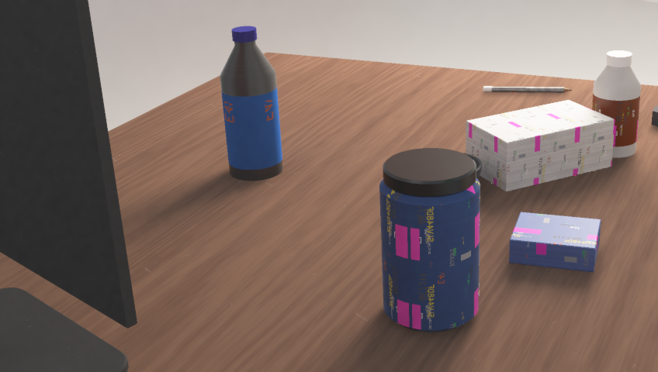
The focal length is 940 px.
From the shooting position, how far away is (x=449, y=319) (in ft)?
2.71

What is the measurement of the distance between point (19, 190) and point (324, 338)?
0.31 m

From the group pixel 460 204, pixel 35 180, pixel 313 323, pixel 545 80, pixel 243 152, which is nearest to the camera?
pixel 35 180

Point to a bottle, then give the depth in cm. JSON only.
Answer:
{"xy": [251, 110], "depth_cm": 114.5}

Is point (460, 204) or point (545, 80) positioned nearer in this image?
point (460, 204)

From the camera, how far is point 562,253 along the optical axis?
92.3 cm

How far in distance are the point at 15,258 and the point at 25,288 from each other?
277 millimetres

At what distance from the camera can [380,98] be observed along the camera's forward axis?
146.2cm

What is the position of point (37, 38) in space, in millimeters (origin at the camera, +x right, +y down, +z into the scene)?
(-173, -88, 558)

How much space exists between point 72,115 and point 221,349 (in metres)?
0.33

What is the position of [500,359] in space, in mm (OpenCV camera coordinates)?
(145, 146, 792)

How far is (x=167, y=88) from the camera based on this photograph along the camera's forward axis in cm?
391.2

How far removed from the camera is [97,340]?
83.4 centimetres

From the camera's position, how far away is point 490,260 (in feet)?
3.13

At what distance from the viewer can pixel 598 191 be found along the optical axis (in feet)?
3.60

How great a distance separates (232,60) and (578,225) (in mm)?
458

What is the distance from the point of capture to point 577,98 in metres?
1.41

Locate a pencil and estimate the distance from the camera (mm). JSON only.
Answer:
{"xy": [526, 89], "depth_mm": 1448}
